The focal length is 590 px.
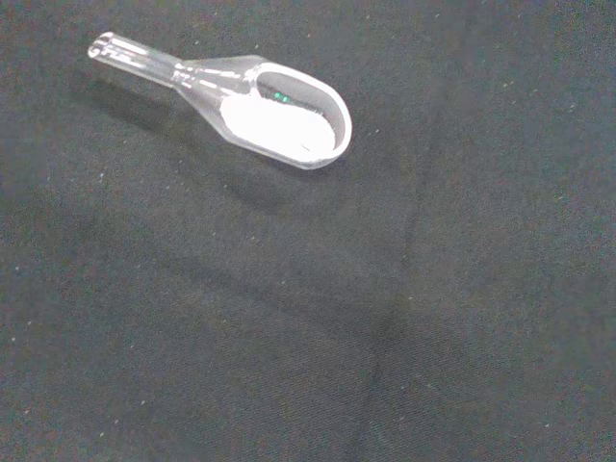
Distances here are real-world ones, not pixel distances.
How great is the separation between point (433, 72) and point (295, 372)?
164mm

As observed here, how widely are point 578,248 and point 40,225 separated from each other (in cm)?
22.8

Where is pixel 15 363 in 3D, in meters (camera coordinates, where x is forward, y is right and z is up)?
(0.192, -0.095, -0.043)

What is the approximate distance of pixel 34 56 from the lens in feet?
0.771

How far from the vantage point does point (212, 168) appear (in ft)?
0.779

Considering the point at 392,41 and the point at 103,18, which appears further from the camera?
the point at 392,41

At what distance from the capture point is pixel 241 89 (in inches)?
9.36

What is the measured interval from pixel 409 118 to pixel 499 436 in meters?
0.142

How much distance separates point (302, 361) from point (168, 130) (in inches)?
4.20

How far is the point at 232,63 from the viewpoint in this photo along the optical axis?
23.7 centimetres

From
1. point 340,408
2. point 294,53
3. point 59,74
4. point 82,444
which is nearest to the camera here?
point 82,444

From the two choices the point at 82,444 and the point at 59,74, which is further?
the point at 59,74

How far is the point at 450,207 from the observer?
0.262 meters

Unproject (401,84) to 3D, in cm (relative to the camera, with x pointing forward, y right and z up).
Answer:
(28.2, 4.4, 7.1)

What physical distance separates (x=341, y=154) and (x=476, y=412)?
0.391ft

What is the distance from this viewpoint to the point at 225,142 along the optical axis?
24.4cm

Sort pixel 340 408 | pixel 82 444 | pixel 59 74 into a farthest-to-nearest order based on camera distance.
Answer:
1. pixel 59 74
2. pixel 340 408
3. pixel 82 444

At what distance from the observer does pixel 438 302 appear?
0.796 ft

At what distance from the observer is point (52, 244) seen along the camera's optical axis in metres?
0.209

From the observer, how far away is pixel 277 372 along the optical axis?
8.41 inches

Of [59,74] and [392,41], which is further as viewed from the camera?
[392,41]

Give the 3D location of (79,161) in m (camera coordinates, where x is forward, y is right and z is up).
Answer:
(0.224, -0.087, 0.027)

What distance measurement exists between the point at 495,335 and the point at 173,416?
13.2 centimetres
